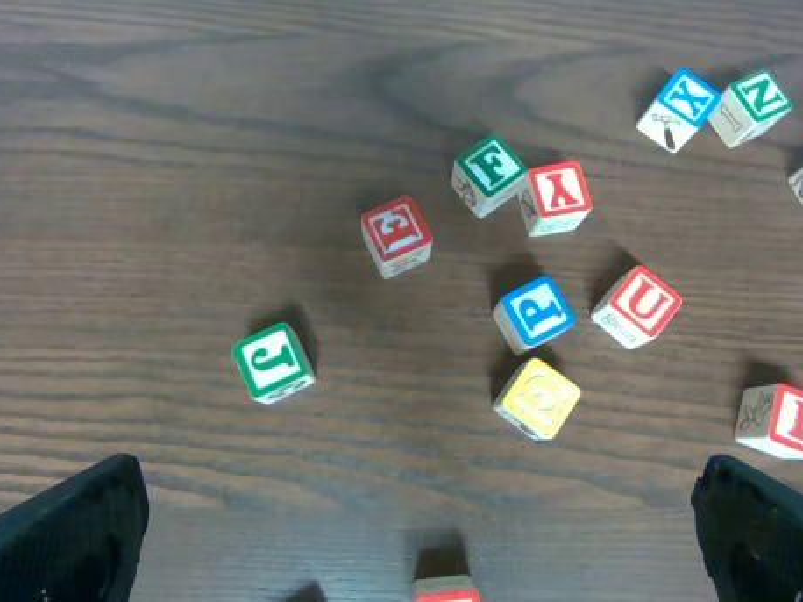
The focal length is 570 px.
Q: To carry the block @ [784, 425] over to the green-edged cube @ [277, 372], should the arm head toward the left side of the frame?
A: Yes.
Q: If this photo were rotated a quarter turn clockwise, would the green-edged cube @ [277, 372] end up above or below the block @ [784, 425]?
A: Above.
